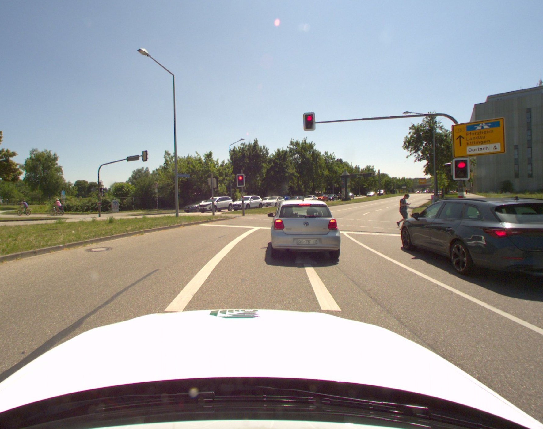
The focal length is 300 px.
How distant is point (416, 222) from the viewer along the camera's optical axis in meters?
8.28

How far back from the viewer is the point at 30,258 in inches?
282

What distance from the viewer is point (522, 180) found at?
269 ft

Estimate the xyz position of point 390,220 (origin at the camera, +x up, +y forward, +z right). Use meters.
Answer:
(-0.29, 19.76, 7.15)

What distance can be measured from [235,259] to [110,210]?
35097 mm

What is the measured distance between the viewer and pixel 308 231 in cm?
740

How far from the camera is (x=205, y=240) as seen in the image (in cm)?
1070

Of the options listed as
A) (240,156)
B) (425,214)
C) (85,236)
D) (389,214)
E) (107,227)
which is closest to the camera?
(425,214)

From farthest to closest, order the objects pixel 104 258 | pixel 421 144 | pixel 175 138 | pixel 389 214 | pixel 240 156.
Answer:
pixel 240 156 > pixel 421 144 > pixel 389 214 > pixel 175 138 > pixel 104 258

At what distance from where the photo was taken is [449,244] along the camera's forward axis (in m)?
6.61

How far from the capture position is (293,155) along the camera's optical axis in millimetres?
64566

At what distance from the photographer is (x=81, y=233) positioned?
10734 mm

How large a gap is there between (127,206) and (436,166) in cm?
3626

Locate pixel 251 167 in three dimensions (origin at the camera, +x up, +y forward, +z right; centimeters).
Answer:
(752, 4809, -357)

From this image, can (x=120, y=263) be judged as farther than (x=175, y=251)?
No

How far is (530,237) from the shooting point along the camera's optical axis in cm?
536

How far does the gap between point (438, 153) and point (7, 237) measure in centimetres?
3783

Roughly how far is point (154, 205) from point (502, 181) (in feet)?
281

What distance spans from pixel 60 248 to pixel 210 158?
3306cm

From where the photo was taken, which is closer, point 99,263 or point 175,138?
point 99,263

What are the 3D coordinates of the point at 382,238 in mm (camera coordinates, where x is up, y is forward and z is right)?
(-812, 11390, 3831)

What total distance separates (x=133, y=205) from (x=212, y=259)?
1404 inches

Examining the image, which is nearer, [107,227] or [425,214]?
[425,214]
